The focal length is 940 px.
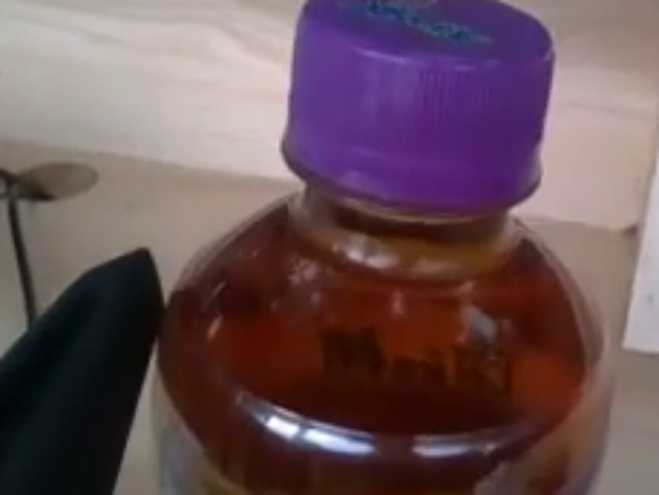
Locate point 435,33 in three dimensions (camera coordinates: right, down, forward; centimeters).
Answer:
(1.2, -2.4, 10.8)

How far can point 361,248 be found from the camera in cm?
11.5

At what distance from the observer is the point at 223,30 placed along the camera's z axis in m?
0.50

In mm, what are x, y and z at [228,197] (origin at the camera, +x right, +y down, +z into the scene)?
(-52, -26, 522)

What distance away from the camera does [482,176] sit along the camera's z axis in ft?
0.36

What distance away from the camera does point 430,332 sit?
113 mm

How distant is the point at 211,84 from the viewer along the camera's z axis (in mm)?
521

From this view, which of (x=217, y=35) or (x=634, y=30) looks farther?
(x=217, y=35)

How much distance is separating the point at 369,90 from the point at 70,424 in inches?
1.83

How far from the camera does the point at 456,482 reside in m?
0.11

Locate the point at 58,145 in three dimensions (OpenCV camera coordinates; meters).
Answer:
(-0.155, -0.058, 0.585)

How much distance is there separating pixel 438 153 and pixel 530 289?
25mm

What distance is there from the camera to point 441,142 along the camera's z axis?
10.5 centimetres

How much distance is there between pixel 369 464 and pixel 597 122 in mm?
370

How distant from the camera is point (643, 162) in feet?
1.47

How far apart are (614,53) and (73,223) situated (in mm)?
284

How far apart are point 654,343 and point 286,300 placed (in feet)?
1.03

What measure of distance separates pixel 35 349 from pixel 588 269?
14.89 inches

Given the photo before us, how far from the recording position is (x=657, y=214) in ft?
1.20
